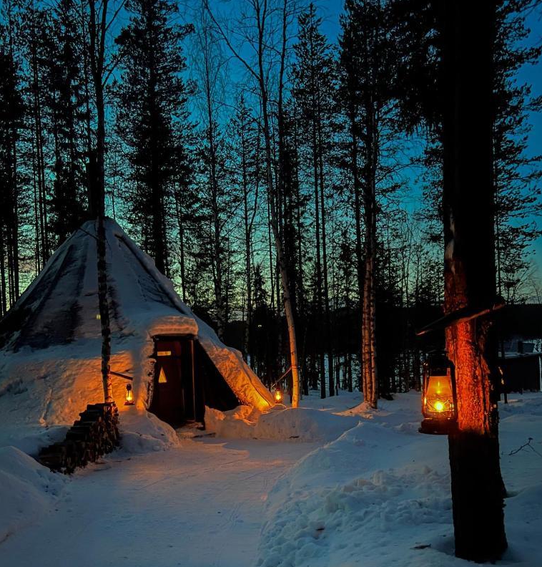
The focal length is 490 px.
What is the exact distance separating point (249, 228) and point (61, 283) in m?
9.64

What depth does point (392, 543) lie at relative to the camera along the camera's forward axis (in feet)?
12.1

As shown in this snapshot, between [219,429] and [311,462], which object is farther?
[219,429]

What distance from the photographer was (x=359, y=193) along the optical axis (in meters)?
16.3

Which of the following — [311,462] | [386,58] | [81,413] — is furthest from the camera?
[386,58]

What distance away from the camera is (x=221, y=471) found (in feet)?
26.6

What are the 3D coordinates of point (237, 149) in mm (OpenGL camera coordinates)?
(-1520, 5976, -21820)

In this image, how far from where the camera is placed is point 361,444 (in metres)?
8.08

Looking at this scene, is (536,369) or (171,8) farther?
(536,369)

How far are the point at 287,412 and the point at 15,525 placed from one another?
6896mm

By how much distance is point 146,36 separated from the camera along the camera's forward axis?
1826 centimetres

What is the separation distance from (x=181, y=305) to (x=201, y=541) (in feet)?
32.6

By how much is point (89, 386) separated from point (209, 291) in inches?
767

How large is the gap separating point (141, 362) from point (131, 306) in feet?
7.31

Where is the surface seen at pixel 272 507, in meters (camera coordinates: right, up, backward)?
(0.01, -2.65, -5.85)

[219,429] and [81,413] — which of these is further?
[219,429]

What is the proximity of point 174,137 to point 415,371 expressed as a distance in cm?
1999

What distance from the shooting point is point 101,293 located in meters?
10.5

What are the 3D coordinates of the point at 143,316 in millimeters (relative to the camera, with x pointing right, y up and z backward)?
(-3293, -854, -12653)

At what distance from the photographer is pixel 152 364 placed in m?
11.8

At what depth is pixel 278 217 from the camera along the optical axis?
15.4 metres

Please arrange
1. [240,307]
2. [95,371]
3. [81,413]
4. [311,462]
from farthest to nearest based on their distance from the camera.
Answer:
[240,307] > [95,371] > [81,413] > [311,462]

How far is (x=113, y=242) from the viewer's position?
1486cm
